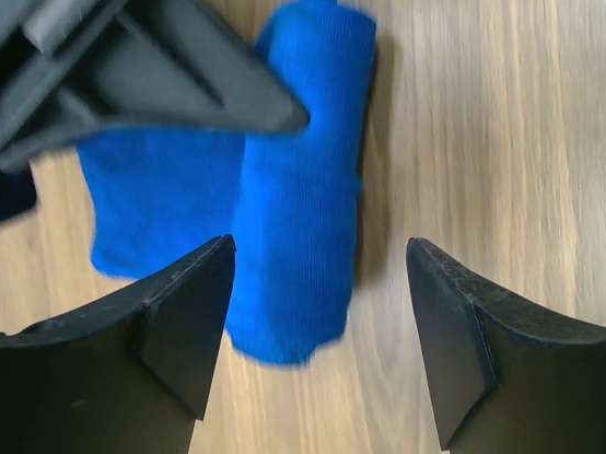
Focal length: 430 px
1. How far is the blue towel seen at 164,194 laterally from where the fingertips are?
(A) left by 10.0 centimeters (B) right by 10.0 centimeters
A
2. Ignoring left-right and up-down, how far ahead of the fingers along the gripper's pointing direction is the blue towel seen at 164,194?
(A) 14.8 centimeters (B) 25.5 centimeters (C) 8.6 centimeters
C
